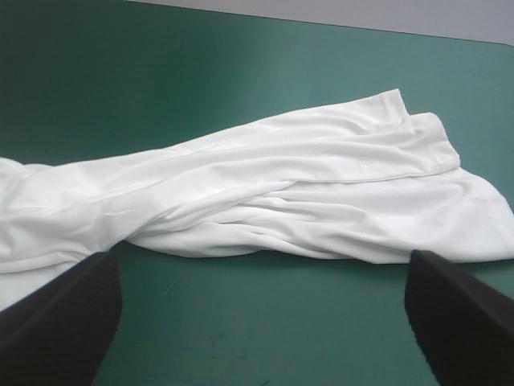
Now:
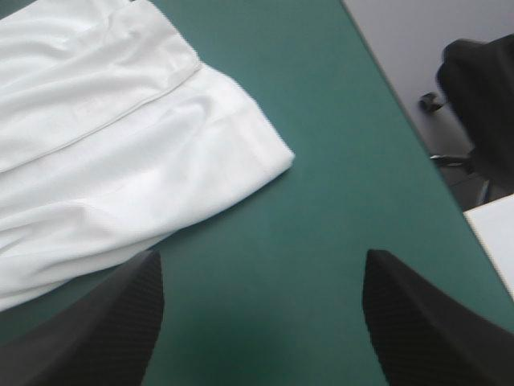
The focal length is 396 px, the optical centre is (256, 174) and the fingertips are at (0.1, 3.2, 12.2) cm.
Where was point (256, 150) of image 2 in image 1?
[502, 230]
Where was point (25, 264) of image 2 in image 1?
[319, 231]
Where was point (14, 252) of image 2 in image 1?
[312, 222]
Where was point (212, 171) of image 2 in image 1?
[464, 228]
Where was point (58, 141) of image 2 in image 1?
[346, 177]
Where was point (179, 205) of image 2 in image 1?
[434, 239]
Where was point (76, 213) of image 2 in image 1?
[357, 216]
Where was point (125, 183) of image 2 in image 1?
[389, 216]
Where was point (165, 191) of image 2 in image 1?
[423, 228]
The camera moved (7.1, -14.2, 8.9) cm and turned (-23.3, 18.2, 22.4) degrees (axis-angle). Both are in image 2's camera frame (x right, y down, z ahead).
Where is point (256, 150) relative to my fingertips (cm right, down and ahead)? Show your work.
Same point in image 1: (502, 230)
Lens distortion: small
Corrected for the turn = (502, 230) rotated by (23.3, -18.2, -22.4) degrees = (336, 2)
Disparity in y = 2 - 150 = -148 px
Pixels from centre = 2 - 174 = -172 px
Depth = (focal length * move down - pixels from centre * move ahead) / disparity = (396 * (-14.2) - (-172) * 8.9) / (-148) = (-5623.2 - (-1530.8)) / (-148) = -4092.4 / (-148) = 27.7 cm
Right of the camera = (x - centre x) * depth / focal length = (256 - 256) * 27.7 / 396 = 0.0 cm
Down from the camera = (y - centre y) * depth / focal length = (150 - 174) * 27.7 / 396 = -1.7 cm
Offset = (right, down, depth) - fingertips = (0.0, -1.7, 27.7) - (0.1, 3.2, 12.2) = (-0.1, -4.9, 15.5) cm
Between the fingers? no
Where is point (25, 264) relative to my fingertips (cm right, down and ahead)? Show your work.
Same point in image 1: (319, 231)
Lens distortion: small
Corrected for the turn = (319, 231) rotated by (23.3, -18.2, -22.4) degrees = (179, 66)
Disparity in y = 66 - 264 = -198 px
Pixels from centre = 66 - 174 = -108 px
Depth = (focal length * move down - pixels from centre * move ahead) / disparity = (396 * (-14.2) - (-108) * 8.9) / (-198) = (-5623.2 - (-961.2)) / (-198) = -4662 / (-198) = 23.5 cm
Right of the camera: about -13.5 cm
Down from the camera: about 5.3 cm
Offset = (right, down, depth) - fingertips = (-13.5, 5.3, 23.5) - (0.1, 3.2, 12.2) = (-13.6, 2.1, 11.3) cm
Between the fingers? no
